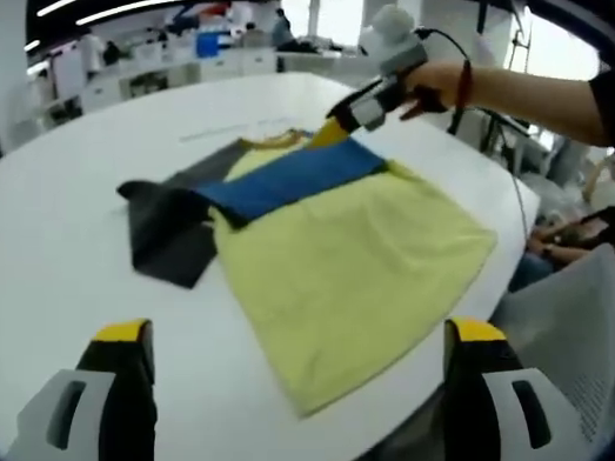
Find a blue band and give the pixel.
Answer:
(293, 180)

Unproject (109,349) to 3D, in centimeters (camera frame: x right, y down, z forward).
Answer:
(-7.4, 4.7, 6.5)

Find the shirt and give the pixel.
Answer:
[346,265]

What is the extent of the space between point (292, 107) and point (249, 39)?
13.415 ft

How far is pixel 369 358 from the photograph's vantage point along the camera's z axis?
0.632 ft

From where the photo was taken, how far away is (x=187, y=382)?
0.520ft

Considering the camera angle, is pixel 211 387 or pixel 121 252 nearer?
pixel 211 387

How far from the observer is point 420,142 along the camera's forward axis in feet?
1.824

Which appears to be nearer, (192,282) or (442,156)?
(192,282)

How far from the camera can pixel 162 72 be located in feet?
11.018

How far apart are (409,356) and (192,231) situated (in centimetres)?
27.0

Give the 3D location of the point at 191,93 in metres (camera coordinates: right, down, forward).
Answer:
(-0.419, -0.493, 0.736)

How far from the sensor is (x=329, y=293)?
238 mm

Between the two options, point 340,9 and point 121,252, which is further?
point 340,9

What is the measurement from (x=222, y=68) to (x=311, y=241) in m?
2.329

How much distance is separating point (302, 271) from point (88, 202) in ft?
1.181

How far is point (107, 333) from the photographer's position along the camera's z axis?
0.074 m

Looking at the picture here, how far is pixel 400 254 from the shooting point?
0.928 ft

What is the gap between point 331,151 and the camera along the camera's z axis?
1.449 feet

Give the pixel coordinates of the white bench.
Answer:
[52,247]
